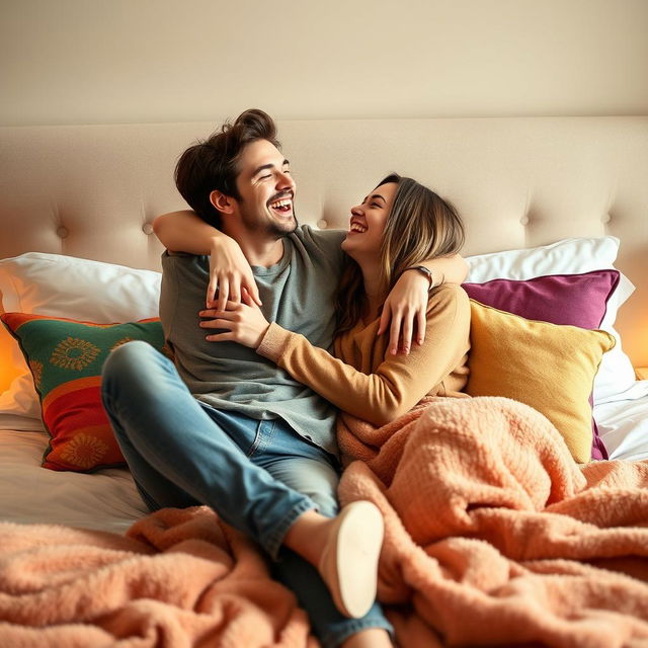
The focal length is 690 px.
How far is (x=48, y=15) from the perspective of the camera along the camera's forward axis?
205cm

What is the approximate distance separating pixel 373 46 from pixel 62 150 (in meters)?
0.98

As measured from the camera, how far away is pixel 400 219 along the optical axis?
1511 millimetres

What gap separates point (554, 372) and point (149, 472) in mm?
842

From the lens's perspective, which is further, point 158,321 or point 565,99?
point 565,99

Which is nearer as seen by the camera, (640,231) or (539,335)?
(539,335)

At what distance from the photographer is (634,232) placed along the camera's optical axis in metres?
2.08

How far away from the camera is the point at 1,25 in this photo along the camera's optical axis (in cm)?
205

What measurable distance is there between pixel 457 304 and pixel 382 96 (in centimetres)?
100

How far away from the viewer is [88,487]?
1.37 meters

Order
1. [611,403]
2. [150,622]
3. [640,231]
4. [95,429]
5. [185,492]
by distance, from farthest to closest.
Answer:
[640,231] → [611,403] → [95,429] → [185,492] → [150,622]

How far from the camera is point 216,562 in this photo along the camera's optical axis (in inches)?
37.2

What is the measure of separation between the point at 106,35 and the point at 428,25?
3.21 feet

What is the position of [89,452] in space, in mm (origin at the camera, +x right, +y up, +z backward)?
(-492, -269, -1448)

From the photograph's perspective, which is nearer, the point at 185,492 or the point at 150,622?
the point at 150,622

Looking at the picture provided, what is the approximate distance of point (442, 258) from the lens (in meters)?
1.52

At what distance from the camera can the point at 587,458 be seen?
1.40 meters

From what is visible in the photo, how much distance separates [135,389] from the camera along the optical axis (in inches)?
41.2

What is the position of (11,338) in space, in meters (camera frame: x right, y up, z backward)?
(-0.93, -0.04, -2.04)

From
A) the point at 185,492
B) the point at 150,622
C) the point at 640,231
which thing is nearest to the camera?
the point at 150,622

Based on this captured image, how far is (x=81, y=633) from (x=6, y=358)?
57.6 inches

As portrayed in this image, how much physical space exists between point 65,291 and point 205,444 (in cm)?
95

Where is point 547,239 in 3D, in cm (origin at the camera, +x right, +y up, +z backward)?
(66, 25, -205)
